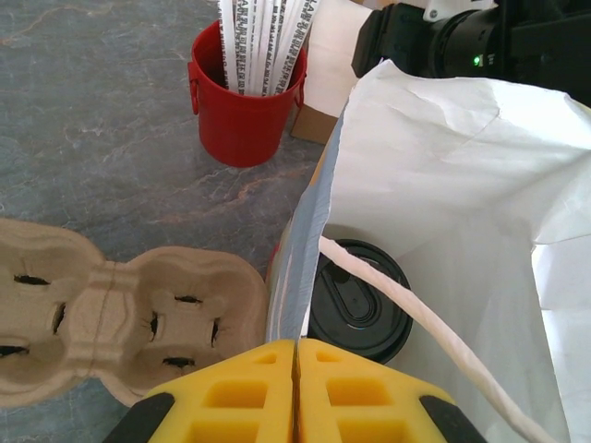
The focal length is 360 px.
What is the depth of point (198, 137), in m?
0.399
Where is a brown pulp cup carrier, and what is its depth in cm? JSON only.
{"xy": [138, 323], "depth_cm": 24.2}
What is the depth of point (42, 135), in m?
0.362
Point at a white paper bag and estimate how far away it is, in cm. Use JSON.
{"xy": [463, 174], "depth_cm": 19.1}
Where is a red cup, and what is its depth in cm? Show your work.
Pixel: (241, 126)
Endpoints: (189, 82), (288, 115)
Apparent size = √((288 - 189)² + (115 - 82)²) = 104 px
Physical size ≈ 9.4 cm
Distance = focal length × physical size / apparent size = 360 × 9.4 / 104 = 32.5 cm
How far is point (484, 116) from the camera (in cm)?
14.7
